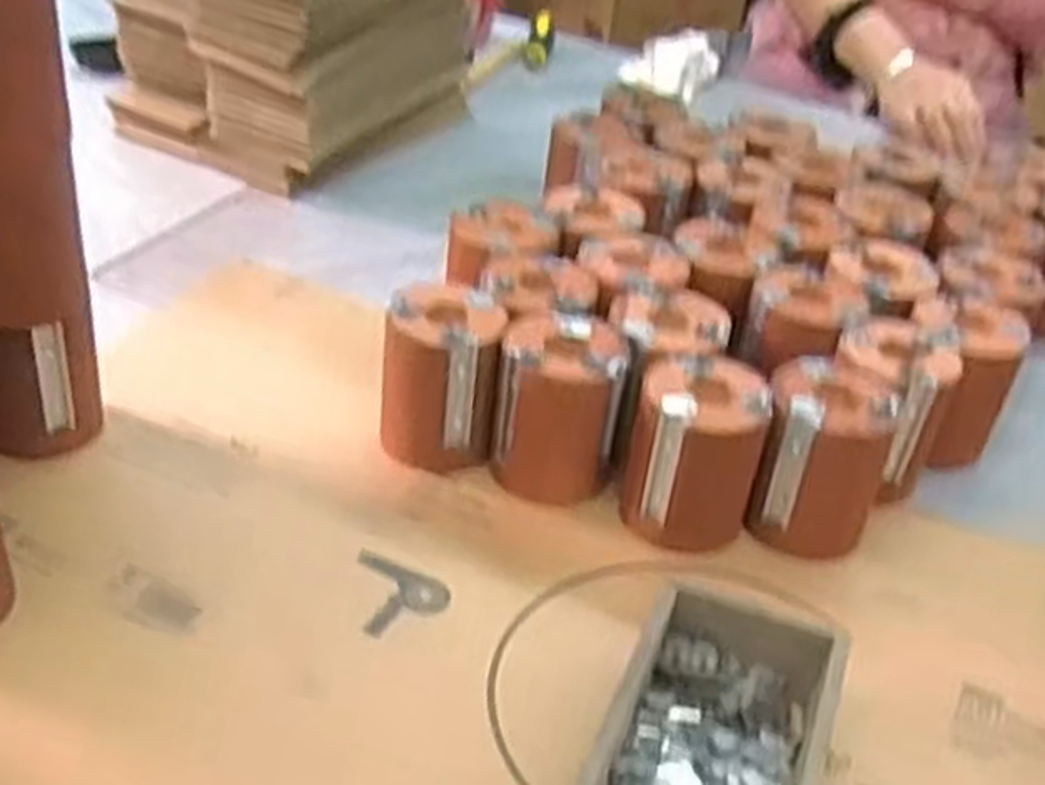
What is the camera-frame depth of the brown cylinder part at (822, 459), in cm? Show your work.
Edge pixels: (839, 359), (804, 560)
True span across the line of sight ≈ 12.8 cm
Apparent span = √((839 - 804)² + (560 - 359)²) = 204 px
Focal length ≈ 1160 px
Distance = focal length · true span / apparent span = 1160 · 12.8 / 204 = 72.8 cm
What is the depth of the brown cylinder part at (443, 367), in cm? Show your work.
Edge pixels: (452, 285), (424, 472)
True span across the line of sight ≈ 12.5 cm
Apparent span = √((452 - 424)² + (472 - 285)²) = 189 px
Distance = focal length · true span / apparent span = 1160 · 12.5 / 189 = 76.7 cm
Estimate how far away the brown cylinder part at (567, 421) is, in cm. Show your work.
Edge pixels: (569, 314), (543, 505)
True span across the line of sight ≈ 12.5 cm
Apparent span = √((569 - 543)² + (505 - 314)²) = 193 px
Distance = focal length · true span / apparent span = 1160 · 12.5 / 193 = 75.1 cm
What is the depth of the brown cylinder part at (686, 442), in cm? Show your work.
Edge pixels: (718, 356), (672, 552)
True span across the line of sight ≈ 12.5 cm
Apparent span = √((718 - 672)² + (552 - 356)²) = 201 px
Distance = focal length · true span / apparent span = 1160 · 12.5 / 201 = 72.1 cm
